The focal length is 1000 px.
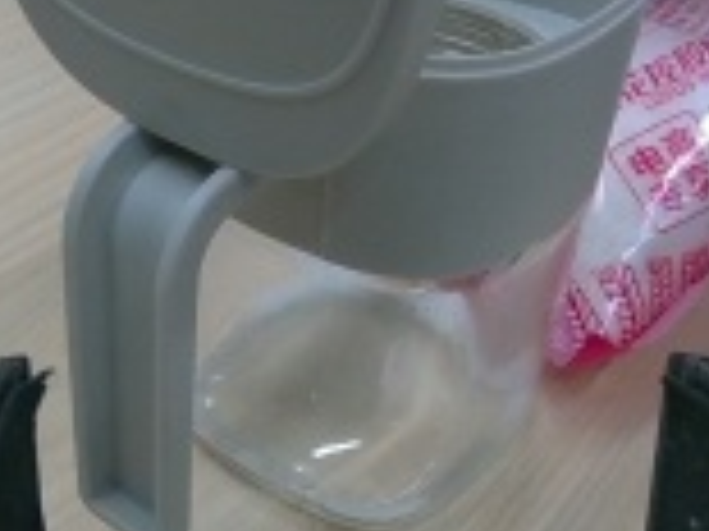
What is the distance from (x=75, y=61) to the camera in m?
0.14

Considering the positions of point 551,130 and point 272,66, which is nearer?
point 272,66

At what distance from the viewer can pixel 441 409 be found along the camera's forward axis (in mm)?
232

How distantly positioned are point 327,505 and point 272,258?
3.52 inches

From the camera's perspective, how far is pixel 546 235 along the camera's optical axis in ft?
0.56

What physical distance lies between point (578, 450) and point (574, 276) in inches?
1.60

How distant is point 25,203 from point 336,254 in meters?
0.16

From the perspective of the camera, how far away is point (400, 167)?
14.6 centimetres

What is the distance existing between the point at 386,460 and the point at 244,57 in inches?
4.69

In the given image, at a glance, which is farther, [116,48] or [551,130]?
[551,130]

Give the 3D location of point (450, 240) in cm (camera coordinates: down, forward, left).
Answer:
(-0.4, 15.5, -1.4)

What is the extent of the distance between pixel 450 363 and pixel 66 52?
0.13m

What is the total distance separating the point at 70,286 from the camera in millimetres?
145

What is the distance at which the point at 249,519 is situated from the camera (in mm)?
202

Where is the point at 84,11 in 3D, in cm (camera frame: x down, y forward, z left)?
(-3.4, 13.6, 3.7)

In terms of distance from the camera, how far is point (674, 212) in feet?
0.79

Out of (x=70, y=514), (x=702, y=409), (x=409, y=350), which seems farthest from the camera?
(x=409, y=350)

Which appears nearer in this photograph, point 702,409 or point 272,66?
point 702,409

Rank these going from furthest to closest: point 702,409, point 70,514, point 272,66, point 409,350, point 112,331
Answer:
point 409,350
point 70,514
point 112,331
point 272,66
point 702,409

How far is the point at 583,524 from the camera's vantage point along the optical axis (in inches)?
8.20

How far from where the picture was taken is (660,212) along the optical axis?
239mm

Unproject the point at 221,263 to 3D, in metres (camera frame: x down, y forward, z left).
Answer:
(0.000, 0.271, 0.037)
